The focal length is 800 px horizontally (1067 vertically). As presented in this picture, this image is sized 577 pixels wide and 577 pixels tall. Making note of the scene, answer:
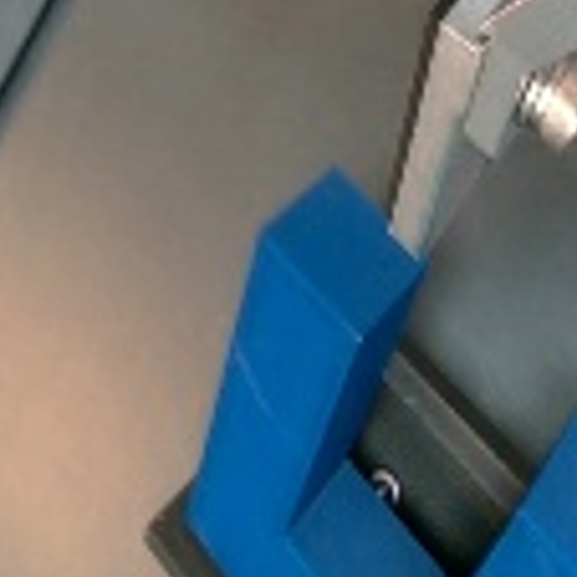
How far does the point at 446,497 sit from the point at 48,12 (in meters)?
0.210

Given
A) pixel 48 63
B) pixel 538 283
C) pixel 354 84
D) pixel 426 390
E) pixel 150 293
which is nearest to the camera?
pixel 426 390

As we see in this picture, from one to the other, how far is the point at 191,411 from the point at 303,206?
115 millimetres

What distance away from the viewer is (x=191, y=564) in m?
0.250

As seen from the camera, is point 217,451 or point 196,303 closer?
point 217,451

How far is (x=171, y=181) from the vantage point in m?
0.297

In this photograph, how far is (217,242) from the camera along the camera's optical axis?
29.0 cm

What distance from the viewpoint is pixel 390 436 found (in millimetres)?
261

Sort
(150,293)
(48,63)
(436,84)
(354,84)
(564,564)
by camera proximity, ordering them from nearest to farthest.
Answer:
(436,84) < (564,564) < (354,84) < (150,293) < (48,63)

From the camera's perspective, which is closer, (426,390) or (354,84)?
(426,390)

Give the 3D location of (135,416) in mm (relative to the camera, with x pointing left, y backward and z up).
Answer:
(57, -297, -35)

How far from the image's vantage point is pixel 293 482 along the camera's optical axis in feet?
0.689

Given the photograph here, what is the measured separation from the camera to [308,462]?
7.97 inches

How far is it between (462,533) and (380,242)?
0.092 m

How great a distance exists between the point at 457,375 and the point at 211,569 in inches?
3.51

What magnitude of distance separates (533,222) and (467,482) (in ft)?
0.209

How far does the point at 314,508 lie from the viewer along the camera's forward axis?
0.228m

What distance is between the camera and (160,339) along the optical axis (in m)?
0.295

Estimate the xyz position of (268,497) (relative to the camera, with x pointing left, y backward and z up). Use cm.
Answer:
(0.6, -22.0, -4.2)

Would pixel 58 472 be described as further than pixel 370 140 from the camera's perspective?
Yes

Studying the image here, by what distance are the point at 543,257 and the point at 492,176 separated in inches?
0.97

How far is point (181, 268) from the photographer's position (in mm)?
294

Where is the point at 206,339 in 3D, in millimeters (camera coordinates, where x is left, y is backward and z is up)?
(30, -289, -14)
